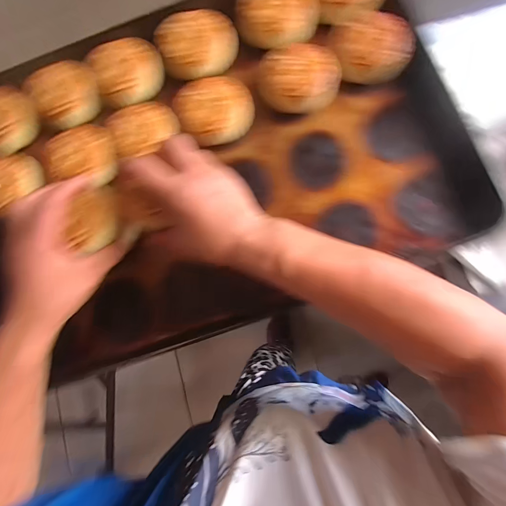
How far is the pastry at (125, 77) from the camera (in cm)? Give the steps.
Edges: (96, 82), (161, 59)
Actual size ~ 8.7 cm
Size in the image = sqrt((161 - 96)**2 + (82 - 59)**2) = 69 px
Focal length ~ 290 px
Distance from the camera = focal length * actual size / size in the image = 290 * 8.7 / 69 = 36.6 cm
